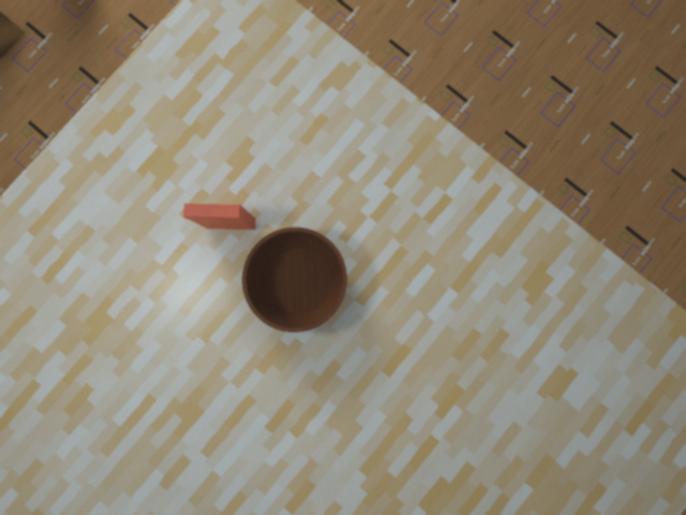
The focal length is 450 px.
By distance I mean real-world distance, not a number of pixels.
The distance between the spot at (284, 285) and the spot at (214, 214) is 12.3 centimetres.
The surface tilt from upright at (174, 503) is 90°.
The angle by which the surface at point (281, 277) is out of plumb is 90°.
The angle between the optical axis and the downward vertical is 5°.
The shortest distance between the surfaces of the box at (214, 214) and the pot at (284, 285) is 2.4 centimetres.
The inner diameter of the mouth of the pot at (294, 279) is 10.6 centimetres.
